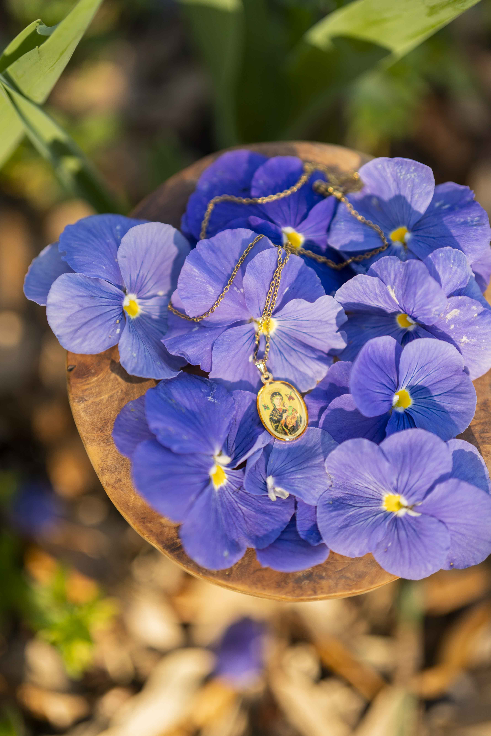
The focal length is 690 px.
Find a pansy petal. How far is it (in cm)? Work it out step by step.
Pixel: (231, 525)
Endpoints: (182, 542), (291, 503)
Apparent size = √((291 − 182)² + (542 − 503)²) = 116 px
Actual size ≈ 3.1 cm
Depth = focal length × actual size / apparent size = 690 × 3.1 / 116 = 18.4 cm
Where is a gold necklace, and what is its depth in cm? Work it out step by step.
Pixel: (282, 394)
Endpoints: (264, 427), (306, 162)
Apparent size = √((306 − 264)² + (427 − 162)²) = 268 px
Actual size ≈ 7.6 cm
Depth = focal length × actual size / apparent size = 690 × 7.6 / 268 = 19.6 cm
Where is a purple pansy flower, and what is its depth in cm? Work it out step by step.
Pixel: (201, 466)
Endpoints: (158, 385), (243, 553)
Apparent size = √((243 − 158)² + (553 − 385)²) = 188 px
Actual size ≈ 5.1 cm
Depth = focal length × actual size / apparent size = 690 × 5.1 / 188 = 18.7 cm
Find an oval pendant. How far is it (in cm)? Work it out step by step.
Pixel: (282, 411)
Endpoints: (269, 382), (295, 439)
Apparent size = √((295 − 269)² + (439 − 382)²) = 63 px
Actual size ≈ 1.7 cm
Depth = focal length × actual size / apparent size = 690 × 1.7 / 63 = 18.6 cm
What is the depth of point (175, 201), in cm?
23.4
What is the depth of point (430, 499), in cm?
18.3
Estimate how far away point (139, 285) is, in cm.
20.7
